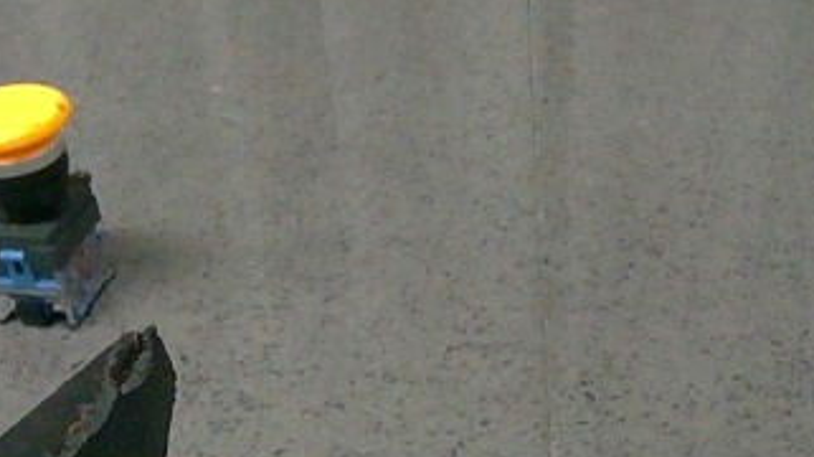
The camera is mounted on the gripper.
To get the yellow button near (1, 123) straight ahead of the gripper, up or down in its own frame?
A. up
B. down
B. down

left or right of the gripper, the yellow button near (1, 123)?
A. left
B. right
A. left

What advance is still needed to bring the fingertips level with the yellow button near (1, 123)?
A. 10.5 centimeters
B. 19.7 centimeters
B. 19.7 centimeters

